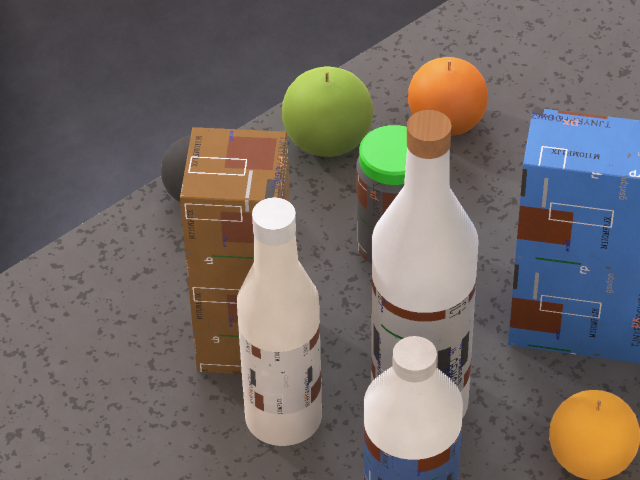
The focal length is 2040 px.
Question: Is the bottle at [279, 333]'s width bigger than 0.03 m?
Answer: yes

